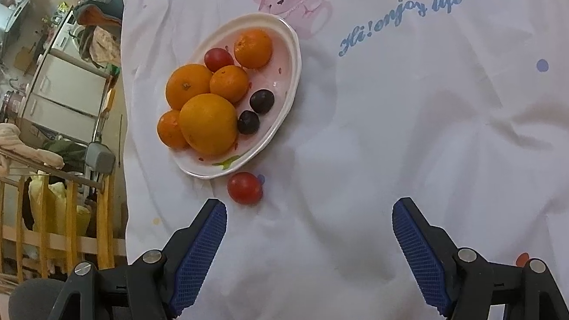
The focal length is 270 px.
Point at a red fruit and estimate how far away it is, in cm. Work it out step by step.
Position in the image: (244, 185)
Opposite edges: (245, 172), (245, 204)
Apparent size = 204 - 172 = 32 px
Physical size ~ 2.9 cm
Depth = focal length * physical size / apparent size = 270 * 2.9 / 32 = 24.5 cm
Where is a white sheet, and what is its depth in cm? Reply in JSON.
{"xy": [446, 111], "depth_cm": 17.3}
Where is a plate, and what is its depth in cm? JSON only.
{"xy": [280, 75], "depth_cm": 27.5}
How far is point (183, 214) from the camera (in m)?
0.266
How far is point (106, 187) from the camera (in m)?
1.152
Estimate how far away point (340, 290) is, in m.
0.165
